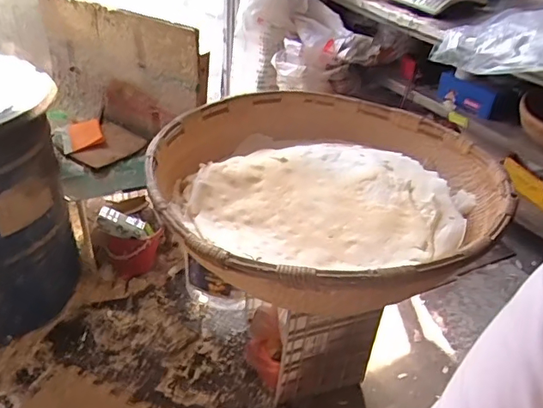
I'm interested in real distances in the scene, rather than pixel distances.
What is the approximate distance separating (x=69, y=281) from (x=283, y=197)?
0.937 metres

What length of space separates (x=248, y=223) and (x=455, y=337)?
102.9 centimetres

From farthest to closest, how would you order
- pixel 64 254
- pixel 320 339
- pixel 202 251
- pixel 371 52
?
pixel 371 52 → pixel 64 254 → pixel 320 339 → pixel 202 251

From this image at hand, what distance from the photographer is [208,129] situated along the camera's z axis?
4.654 feet

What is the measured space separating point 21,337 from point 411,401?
50.37 inches

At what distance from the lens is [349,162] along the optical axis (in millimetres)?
1401

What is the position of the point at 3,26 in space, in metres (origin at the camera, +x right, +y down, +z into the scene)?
(-0.882, -0.586, 1.663)

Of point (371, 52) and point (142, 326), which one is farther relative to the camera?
point (371, 52)

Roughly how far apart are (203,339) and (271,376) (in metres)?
0.310

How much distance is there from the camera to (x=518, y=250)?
2.133 m

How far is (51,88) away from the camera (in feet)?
4.854

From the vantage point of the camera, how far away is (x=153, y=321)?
1.782 meters

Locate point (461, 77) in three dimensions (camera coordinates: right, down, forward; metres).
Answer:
(0.801, -0.532, 2.141)

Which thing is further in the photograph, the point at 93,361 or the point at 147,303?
the point at 147,303

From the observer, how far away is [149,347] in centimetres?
169.2

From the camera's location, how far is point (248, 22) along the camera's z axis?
8.303ft

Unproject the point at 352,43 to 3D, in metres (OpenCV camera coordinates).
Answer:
(0.392, -0.776, 2.452)

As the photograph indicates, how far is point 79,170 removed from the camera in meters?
1.544

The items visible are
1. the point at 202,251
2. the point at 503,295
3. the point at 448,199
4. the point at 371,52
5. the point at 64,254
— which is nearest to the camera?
the point at 202,251

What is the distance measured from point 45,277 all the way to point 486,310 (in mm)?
1570

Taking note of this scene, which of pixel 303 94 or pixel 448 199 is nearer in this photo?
pixel 448 199

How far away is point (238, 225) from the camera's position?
3.910 ft

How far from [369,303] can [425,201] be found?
358 millimetres
